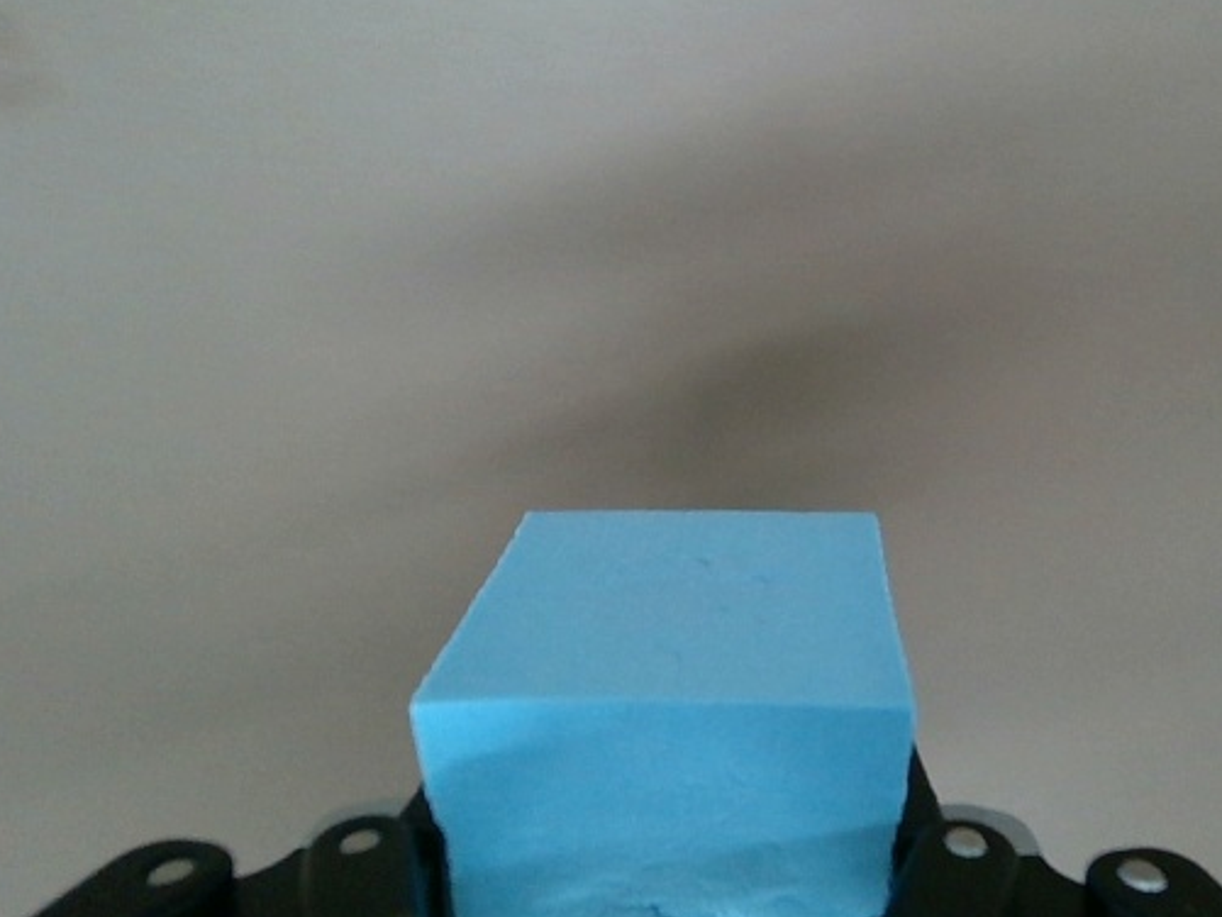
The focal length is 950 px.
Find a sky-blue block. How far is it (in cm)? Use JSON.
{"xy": [662, 720], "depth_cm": 11.9}
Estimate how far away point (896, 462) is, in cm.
36.4
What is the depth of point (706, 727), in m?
0.120
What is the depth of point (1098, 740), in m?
0.425
